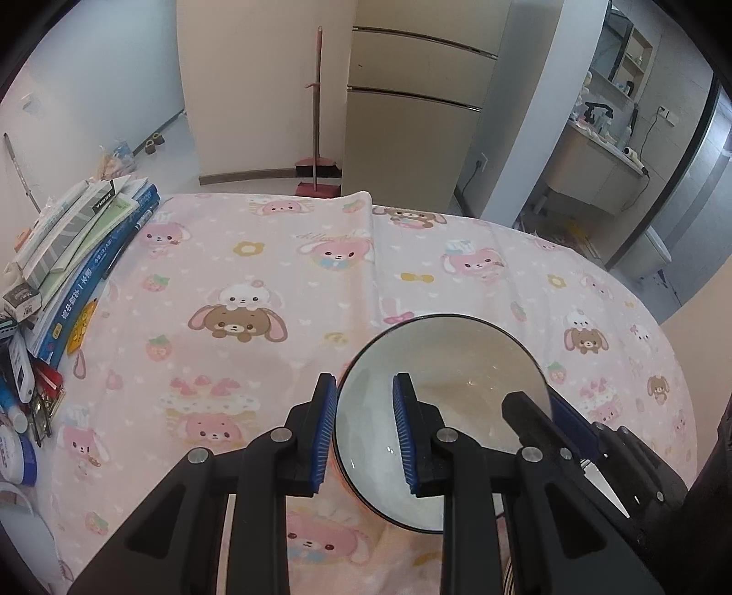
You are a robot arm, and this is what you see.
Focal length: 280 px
> Seen from the camera, which is farther off, the spot at pixel (x=357, y=123) or the white bowl at (x=462, y=367)?
the spot at pixel (x=357, y=123)
> Depth of the broom at (x=316, y=136) from the viewer?
1124 millimetres
> At what distance from the camera does the spot at pixel (x=479, y=476) appear?
59 millimetres
> Calculate the distance from the white bowl at (x=462, y=367) to the pink cartoon tablecloth at (x=275, y=283).
186 millimetres
